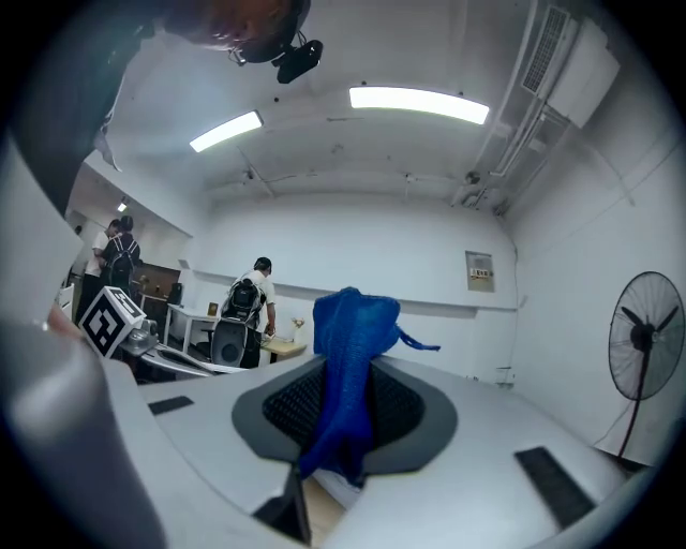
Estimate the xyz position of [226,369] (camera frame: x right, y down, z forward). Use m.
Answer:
(-0.246, 0.193, 0.260)

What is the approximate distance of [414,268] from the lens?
6.483 ft

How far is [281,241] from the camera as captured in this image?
2381mm

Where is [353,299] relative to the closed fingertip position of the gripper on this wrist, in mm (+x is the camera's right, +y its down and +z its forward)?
(12, -37, 3)

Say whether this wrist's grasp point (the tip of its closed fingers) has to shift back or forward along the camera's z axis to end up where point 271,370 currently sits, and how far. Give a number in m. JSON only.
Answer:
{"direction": "back", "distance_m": 0.035}

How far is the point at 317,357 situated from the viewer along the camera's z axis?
94mm

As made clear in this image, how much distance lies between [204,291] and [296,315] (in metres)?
2.102

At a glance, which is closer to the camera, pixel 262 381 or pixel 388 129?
pixel 262 381

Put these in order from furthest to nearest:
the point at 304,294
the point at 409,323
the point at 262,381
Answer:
the point at 304,294, the point at 409,323, the point at 262,381

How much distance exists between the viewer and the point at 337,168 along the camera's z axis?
213.3cm

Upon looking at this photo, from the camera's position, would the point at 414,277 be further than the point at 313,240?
No

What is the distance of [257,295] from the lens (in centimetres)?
141.6

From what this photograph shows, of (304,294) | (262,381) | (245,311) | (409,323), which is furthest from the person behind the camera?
(304,294)

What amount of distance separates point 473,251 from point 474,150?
1.319 metres

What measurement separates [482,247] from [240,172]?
4.195m

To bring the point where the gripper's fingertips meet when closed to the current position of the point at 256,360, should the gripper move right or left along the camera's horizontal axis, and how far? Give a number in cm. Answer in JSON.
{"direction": "left", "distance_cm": 92.9}

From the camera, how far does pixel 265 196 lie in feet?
8.978

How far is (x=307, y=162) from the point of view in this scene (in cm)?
207.5

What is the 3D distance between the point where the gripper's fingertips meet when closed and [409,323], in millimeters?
2021

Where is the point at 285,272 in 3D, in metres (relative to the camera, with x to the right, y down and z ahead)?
(-0.872, -0.039, 2.232)

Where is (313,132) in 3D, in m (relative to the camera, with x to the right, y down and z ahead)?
(-0.421, -1.829, 1.644)

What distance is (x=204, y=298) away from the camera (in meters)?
2.474

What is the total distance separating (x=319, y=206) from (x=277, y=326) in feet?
6.372

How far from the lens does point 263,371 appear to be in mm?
69

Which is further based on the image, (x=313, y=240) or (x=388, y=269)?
(x=313, y=240)

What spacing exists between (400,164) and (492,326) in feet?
8.165

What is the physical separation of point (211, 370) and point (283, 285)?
2.099 metres
